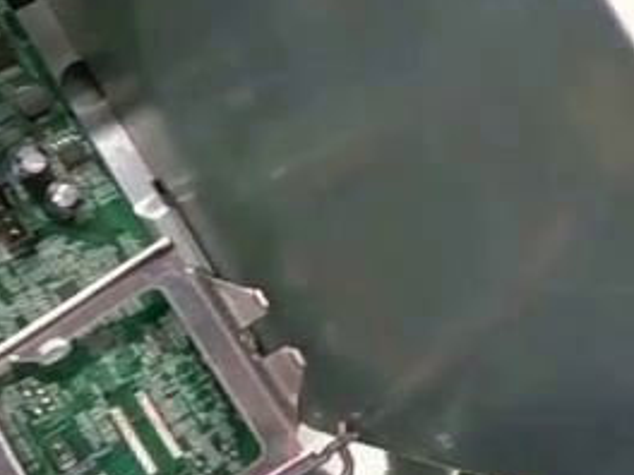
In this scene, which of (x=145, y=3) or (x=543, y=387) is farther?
(x=145, y=3)

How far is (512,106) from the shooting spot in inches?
2.88

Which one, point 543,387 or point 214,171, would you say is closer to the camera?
point 543,387

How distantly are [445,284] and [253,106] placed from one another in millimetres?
38

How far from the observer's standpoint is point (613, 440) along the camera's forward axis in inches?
3.49

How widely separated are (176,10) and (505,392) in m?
0.07

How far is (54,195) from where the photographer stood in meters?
0.18

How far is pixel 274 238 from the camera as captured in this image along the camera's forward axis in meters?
0.15

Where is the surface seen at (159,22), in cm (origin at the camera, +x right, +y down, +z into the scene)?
(-2.3, -3.2, 13.9)

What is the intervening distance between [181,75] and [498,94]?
0.261 ft

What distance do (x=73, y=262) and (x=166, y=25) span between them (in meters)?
0.07

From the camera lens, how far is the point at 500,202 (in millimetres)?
83

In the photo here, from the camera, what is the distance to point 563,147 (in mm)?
71

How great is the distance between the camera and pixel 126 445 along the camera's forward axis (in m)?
0.18

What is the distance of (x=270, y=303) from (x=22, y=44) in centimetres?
7.3

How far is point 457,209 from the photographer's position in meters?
0.09

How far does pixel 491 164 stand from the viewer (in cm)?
8.1

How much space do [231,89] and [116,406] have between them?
0.08m

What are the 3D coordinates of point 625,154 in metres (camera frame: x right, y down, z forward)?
(0.021, -0.006, 0.065)

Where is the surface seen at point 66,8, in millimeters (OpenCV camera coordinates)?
(-50, -46, 188)
